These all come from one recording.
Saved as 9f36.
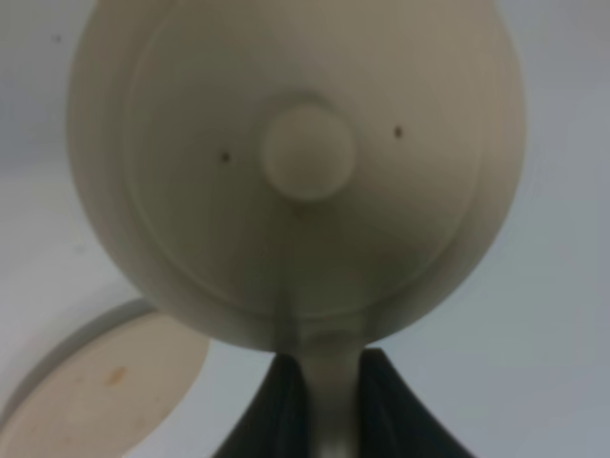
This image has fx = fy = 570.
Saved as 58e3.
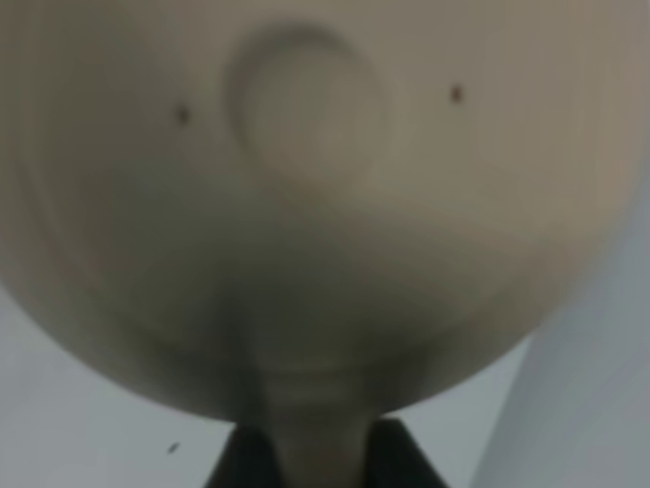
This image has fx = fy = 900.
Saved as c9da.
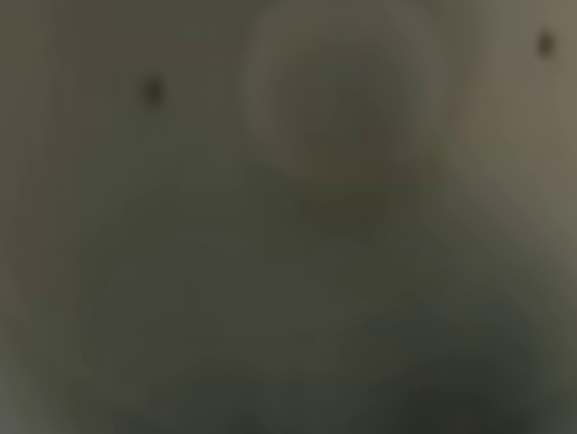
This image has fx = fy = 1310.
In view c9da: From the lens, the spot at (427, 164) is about 15.6 centimetres away.
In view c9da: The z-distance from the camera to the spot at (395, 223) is 15.6 centimetres.
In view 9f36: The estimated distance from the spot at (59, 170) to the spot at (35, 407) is 11.4 centimetres.
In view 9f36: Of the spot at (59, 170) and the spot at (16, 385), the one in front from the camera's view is the spot at (59, 170).
